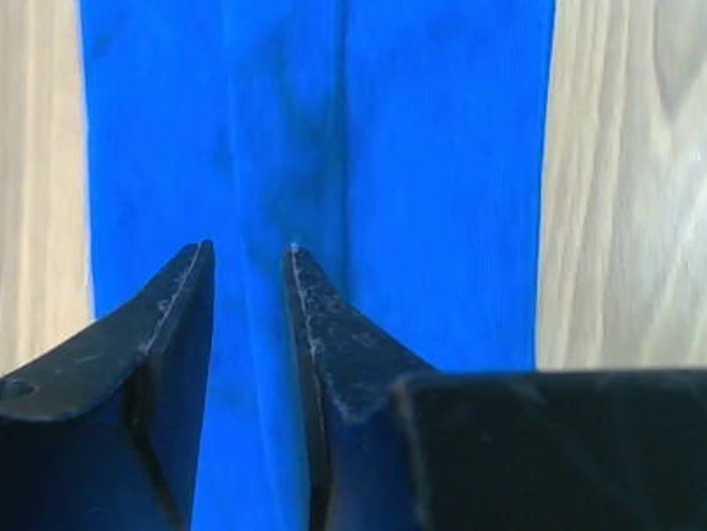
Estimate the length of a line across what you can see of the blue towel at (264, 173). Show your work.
Real span ≈ 14.1 cm
Edge pixels: (90, 173), (539, 173)
Apparent span = 539 - 90 = 449 px
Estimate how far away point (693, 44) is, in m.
0.170
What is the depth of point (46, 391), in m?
0.072
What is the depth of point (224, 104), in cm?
20.9
